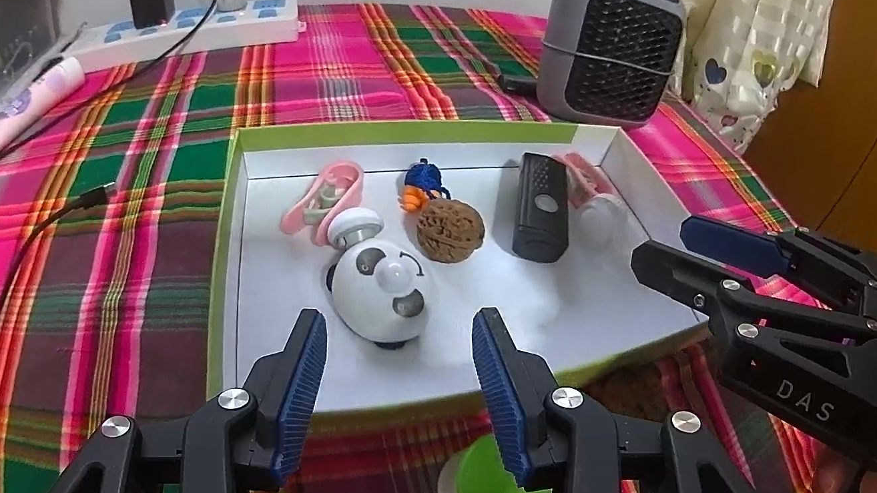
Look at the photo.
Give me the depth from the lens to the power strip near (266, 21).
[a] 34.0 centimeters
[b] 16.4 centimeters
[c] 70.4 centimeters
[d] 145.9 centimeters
[a]
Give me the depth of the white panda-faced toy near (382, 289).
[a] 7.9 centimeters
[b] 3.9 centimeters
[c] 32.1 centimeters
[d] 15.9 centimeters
[d]
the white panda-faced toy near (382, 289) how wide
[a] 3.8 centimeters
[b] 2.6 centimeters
[a]
